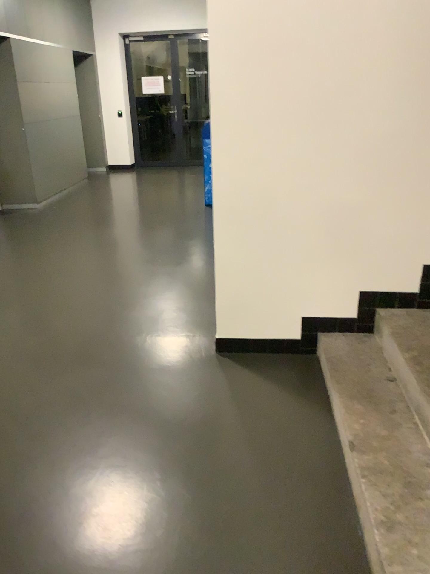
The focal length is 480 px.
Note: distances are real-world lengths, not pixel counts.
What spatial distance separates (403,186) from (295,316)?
872 mm

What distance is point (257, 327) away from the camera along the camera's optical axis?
269 centimetres

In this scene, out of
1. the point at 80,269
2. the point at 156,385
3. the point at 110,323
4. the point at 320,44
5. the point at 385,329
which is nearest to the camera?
the point at 320,44

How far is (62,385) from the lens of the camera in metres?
2.52

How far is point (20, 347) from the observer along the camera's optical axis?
2.90 metres

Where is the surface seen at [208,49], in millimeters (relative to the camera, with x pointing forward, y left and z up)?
(2277, 28, 1104)

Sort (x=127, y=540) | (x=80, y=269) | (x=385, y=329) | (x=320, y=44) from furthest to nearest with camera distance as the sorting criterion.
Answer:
(x=80, y=269) → (x=385, y=329) → (x=320, y=44) → (x=127, y=540)

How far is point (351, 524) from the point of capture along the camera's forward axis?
1652mm

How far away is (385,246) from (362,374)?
675 mm

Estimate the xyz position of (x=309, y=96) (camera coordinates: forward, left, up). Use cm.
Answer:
(223, -44, 86)

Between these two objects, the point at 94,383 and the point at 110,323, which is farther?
the point at 110,323

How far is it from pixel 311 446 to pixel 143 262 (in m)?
2.65

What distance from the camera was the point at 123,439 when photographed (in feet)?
6.98

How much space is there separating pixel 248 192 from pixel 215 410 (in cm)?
109

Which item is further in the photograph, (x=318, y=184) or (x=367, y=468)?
(x=318, y=184)

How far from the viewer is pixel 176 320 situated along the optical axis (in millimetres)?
3215

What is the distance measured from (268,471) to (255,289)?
0.99 m

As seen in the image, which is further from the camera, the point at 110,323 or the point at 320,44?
the point at 110,323

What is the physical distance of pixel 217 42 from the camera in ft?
7.19

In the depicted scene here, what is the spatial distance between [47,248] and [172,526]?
3.45 metres

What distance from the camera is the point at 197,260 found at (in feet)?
14.3

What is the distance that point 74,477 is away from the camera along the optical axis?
1.92 metres

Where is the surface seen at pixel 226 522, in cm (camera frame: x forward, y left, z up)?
(170, -4, -86)
